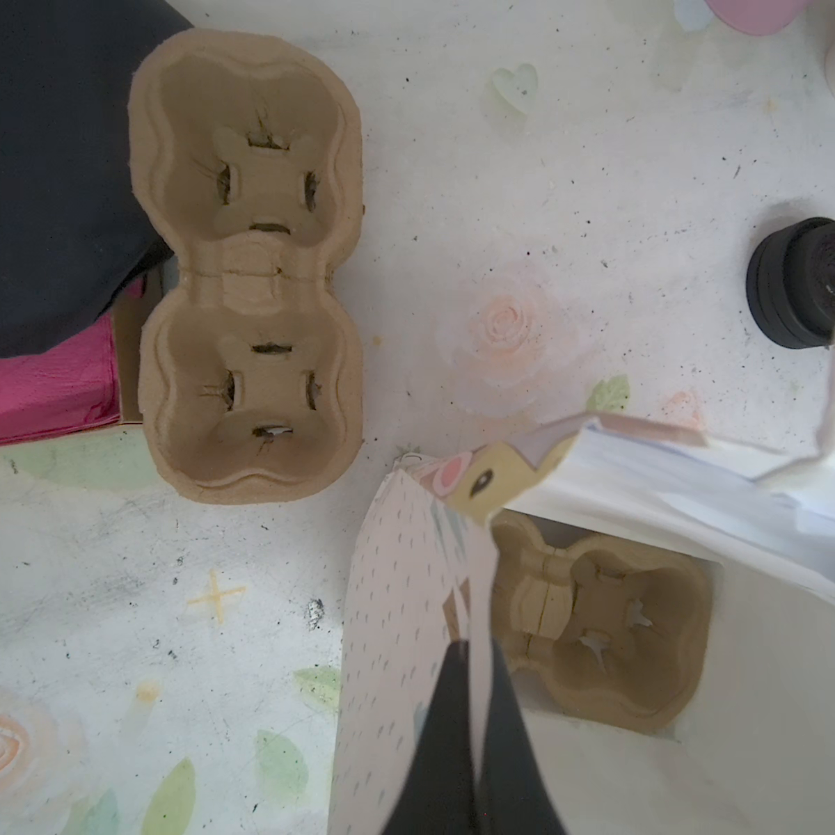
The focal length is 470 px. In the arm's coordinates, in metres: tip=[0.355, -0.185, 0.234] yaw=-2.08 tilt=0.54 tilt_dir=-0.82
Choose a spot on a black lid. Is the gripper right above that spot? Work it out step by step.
Black lid: at (808, 259)
Spot straight below the gripper: (410, 501)
Gap right in the picture ≈ 0.276 m
Gap up in the picture ≈ 0.153 m
Picture right, in the arm's axes = (cos(yaw), sin(yaw)) = (cos(-2.08), sin(-2.08)) = (-0.487, -0.873)
Picture up, in the arm's axes = (-sin(yaw), cos(yaw)) = (0.873, -0.487)
Move = gap right × picture right + gap up × picture up = 0.276 × (-0.487, -0.873) + 0.153 × (0.873, -0.487) = (-0.001, -0.315) m
New position = tip + move = (0.355, -0.185) + (-0.001, -0.315) = (0.354, -0.500) m
Length of the move = √((-0.001)² + (-0.315)²) = 0.315 m
Lined up (within 0.02 m)? 0.315 ≥ 0.02, so no
